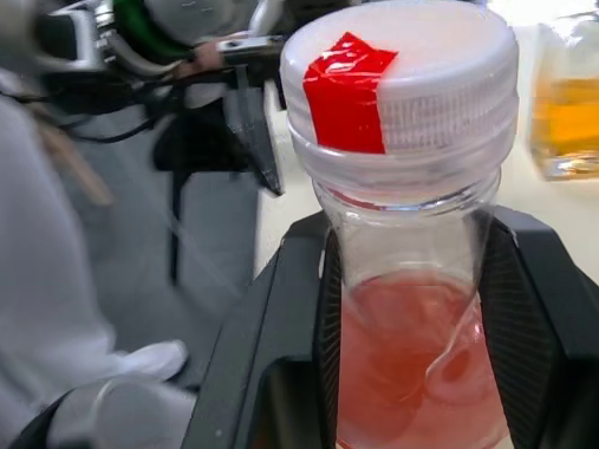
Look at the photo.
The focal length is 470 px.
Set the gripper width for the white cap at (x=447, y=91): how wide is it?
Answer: ~3.4 cm
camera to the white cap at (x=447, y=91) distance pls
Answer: ~6.2 cm
